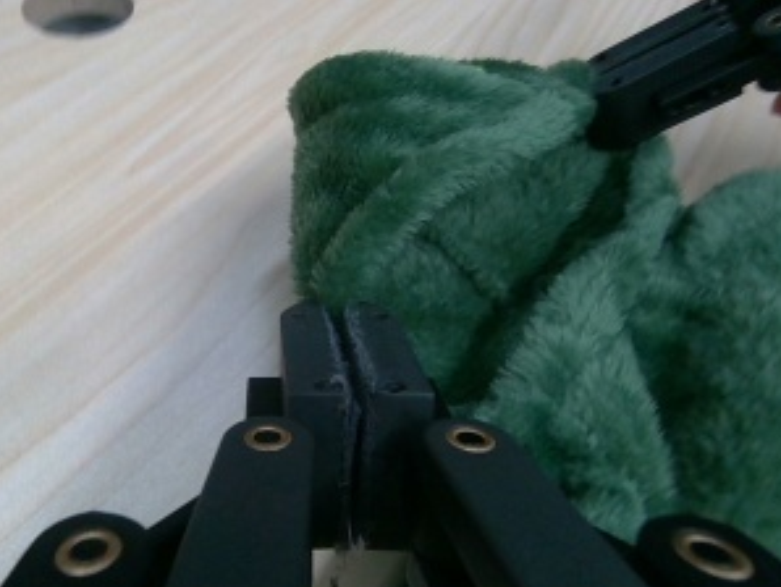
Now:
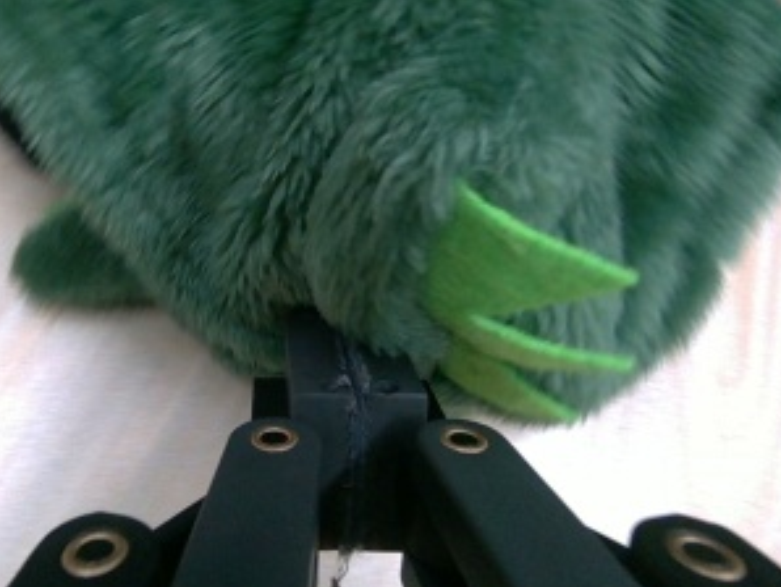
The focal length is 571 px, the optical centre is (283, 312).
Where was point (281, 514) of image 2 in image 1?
on the gripper
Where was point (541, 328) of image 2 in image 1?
moved
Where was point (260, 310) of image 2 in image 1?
moved
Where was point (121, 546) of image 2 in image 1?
on the gripper
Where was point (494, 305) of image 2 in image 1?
moved
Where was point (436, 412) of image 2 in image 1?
on the gripper
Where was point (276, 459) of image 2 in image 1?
on the gripper
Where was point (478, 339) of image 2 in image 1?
moved
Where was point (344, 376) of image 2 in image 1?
on the gripper
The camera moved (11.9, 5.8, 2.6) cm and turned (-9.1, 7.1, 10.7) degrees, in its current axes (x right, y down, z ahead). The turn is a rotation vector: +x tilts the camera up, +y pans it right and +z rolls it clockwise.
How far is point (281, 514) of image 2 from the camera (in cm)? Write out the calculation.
Match in image 1: it moves with the camera, so can't triangulate
Depth: about 5.9 cm
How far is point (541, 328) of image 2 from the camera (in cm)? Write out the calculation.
Match in image 1: it moved, so can't triangulate
Depth: about 8.2 cm
